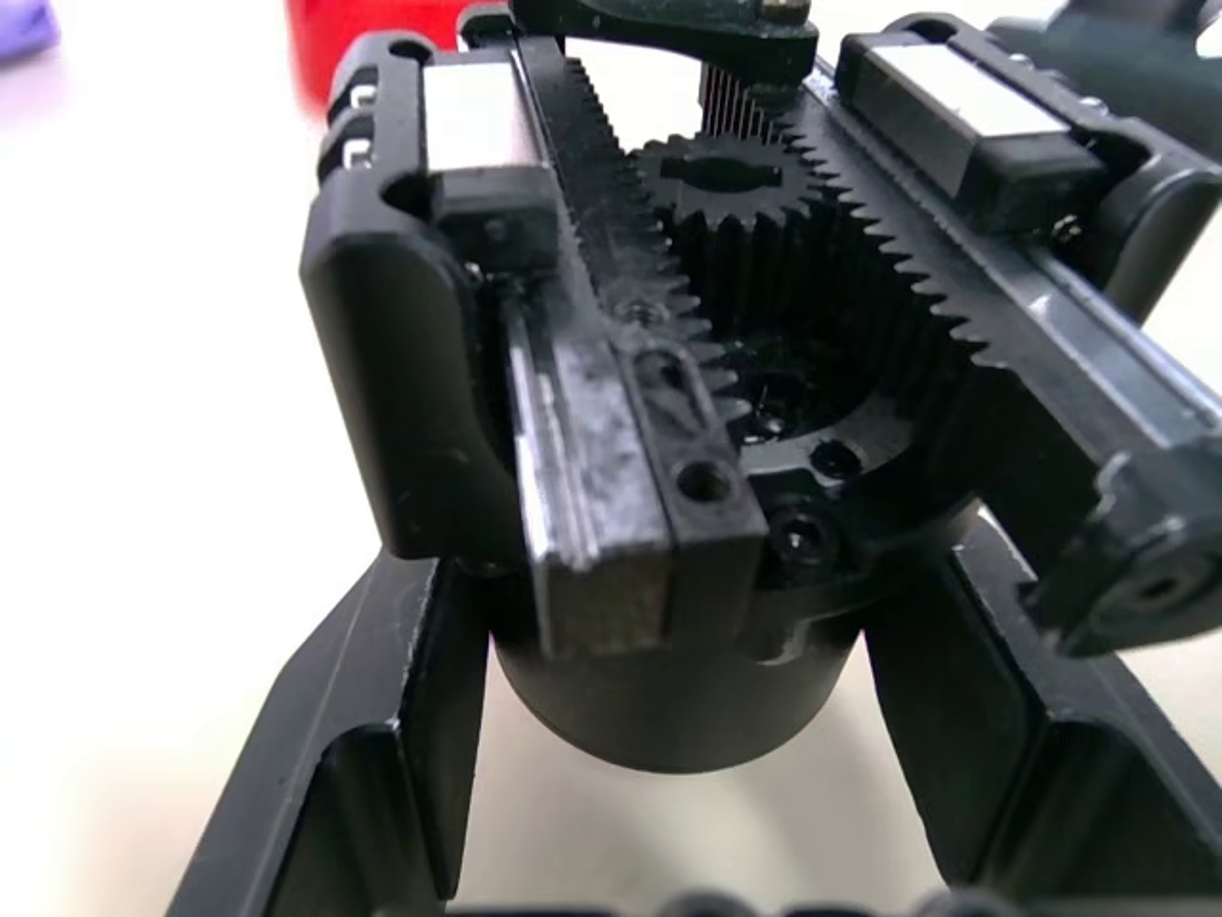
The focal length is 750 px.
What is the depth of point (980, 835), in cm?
6.3
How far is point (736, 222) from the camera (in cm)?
6.2
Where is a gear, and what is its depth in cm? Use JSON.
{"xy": [732, 199], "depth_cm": 6.3}
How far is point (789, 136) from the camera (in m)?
0.07
